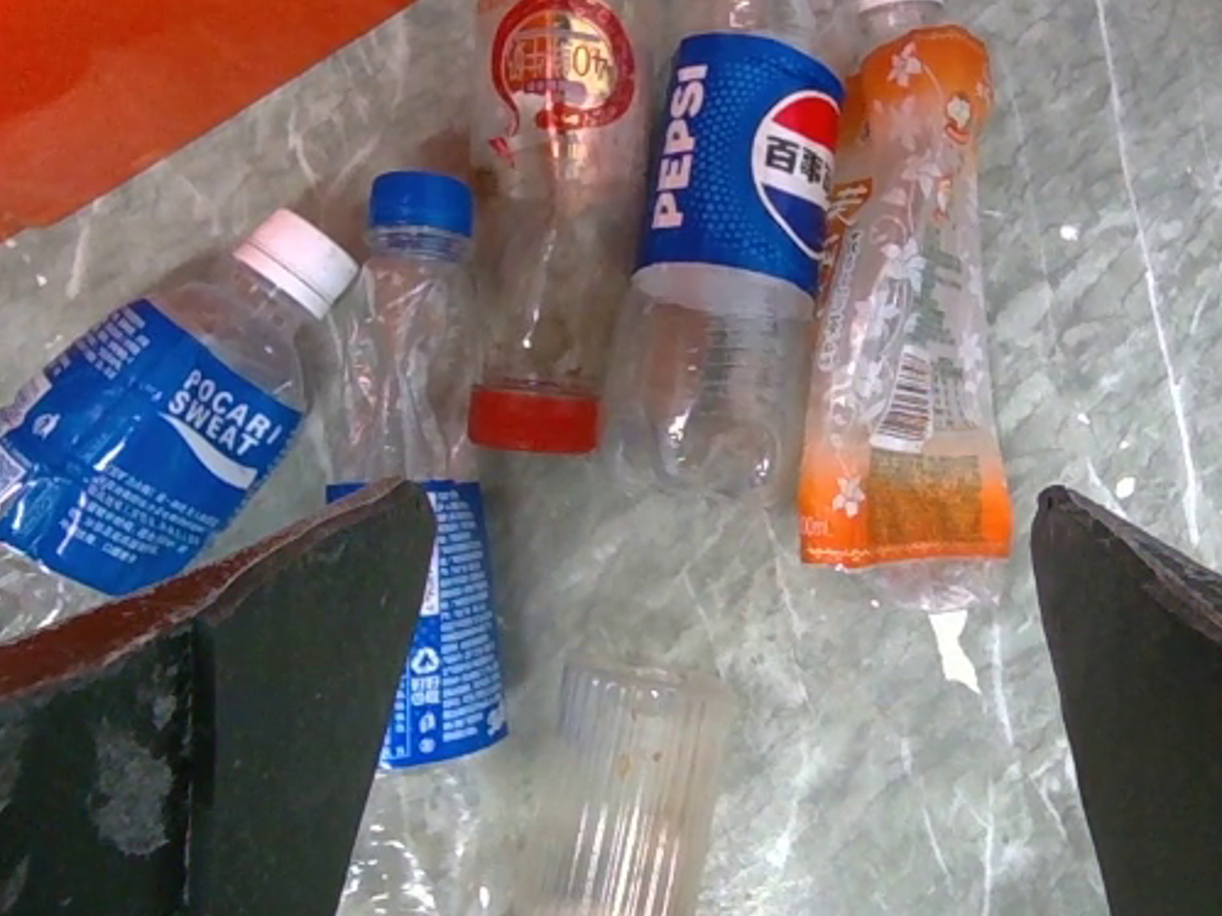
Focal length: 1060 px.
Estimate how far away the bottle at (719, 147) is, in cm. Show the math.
Actual size ≈ 5.5 cm
Opposite edges: (654, 139), (831, 161)
Size in the image = √((831 - 654)² + (161 - 139)²) = 178 px
Depth = focal length × actual size / size in the image = 1060 × 5.5 / 178 = 32.8 cm
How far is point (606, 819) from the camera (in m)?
0.291
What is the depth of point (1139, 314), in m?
0.389
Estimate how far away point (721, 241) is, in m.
0.313
